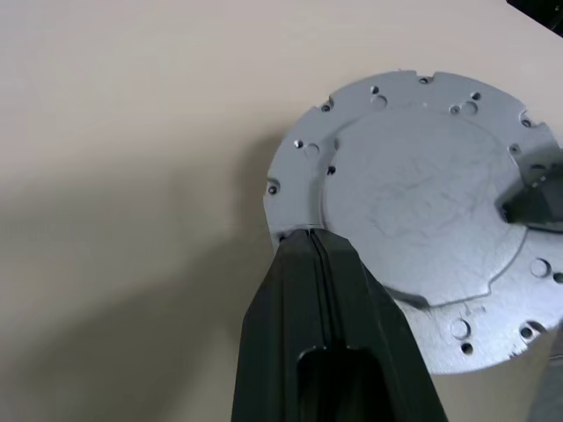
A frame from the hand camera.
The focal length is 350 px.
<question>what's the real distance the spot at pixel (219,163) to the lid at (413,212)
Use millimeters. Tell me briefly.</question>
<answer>Around 73 mm.</answer>
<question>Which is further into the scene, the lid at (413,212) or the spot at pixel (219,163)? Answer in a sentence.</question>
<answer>That would be the spot at pixel (219,163).</answer>
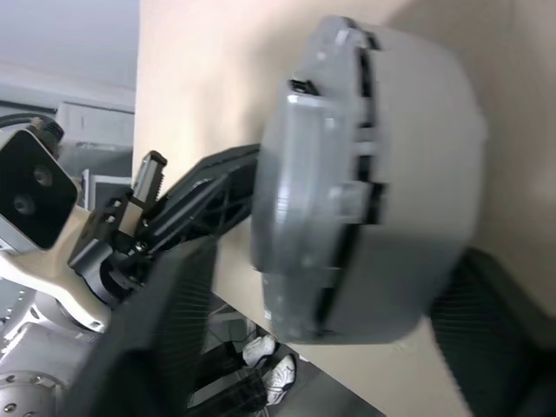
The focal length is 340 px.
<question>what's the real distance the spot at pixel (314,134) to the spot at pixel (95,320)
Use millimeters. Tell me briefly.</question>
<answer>Around 136 mm.</answer>
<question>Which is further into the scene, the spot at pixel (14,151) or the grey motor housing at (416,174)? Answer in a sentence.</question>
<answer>That would be the spot at pixel (14,151).</answer>
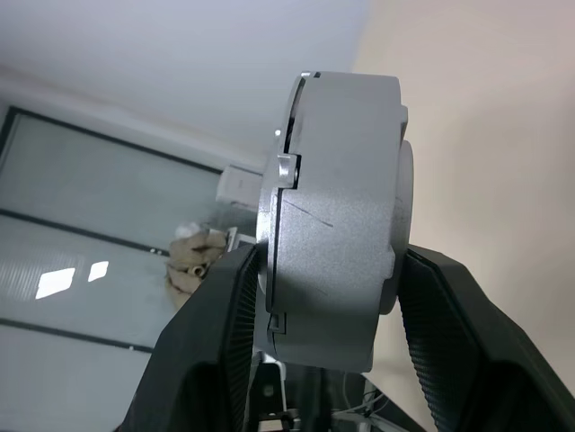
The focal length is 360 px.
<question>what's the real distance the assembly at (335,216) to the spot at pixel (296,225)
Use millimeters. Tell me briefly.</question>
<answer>Around 10 mm.</answer>
